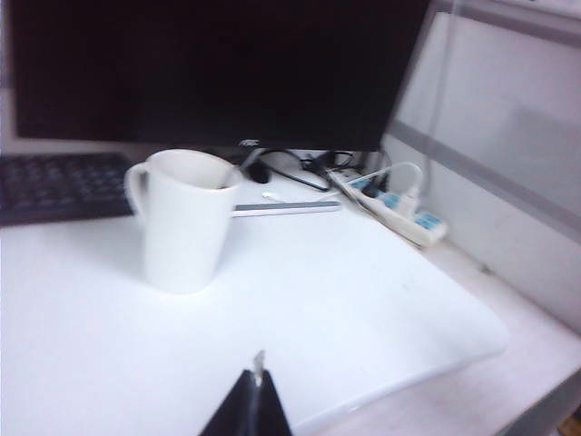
Depth-wise, which is further back, the power strip at (x=408, y=222) or the cup at (x=182, y=228)?
(a) the power strip (b) the cup
=> (a) the power strip
Find the depth of the surface at (x=56, y=174).
(a) 327 mm (b) 480 mm
=> (b) 480 mm
Along the viewing direction, how far away is the spoon at (x=232, y=170)?
(a) 86 mm (b) 186 mm (c) 403 mm
=> (c) 403 mm
How far is the spoon at (x=232, y=170) to the cup at (x=182, y=228)?
(a) 136 mm (b) 78 mm (c) 422 mm (d) 240 mm
=> (b) 78 mm
Need depth of the surface at (x=246, y=232) from the camera.
(a) 269 mm (b) 545 mm (c) 2230 mm (d) 1102 mm
=> (b) 545 mm
